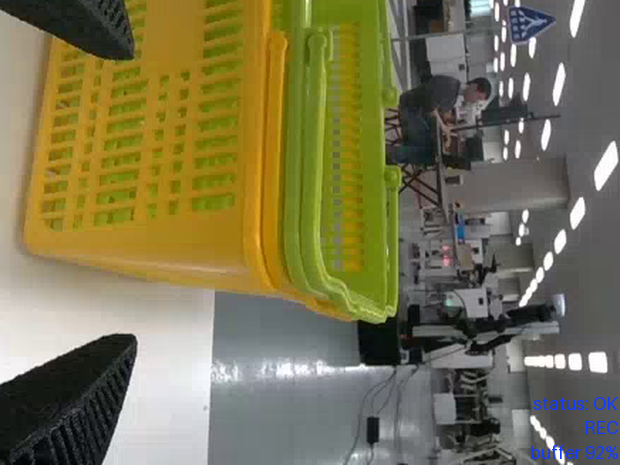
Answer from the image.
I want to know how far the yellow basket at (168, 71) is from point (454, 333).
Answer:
433.0 centimetres.
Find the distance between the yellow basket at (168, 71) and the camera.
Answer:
34.8 centimetres.
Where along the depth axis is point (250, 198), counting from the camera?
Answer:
29.1 centimetres.
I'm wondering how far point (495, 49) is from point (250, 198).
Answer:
829.9 centimetres.
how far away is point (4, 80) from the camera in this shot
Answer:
36.9 centimetres.
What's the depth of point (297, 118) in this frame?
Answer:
29.4 centimetres.
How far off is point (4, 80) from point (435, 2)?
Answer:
838.8 centimetres.
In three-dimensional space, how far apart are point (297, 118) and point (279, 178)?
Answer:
3.3 centimetres.
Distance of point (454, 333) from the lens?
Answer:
440.3 centimetres.
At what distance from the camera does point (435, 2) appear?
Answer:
782.6 centimetres.
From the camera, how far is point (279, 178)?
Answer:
29.3 centimetres.
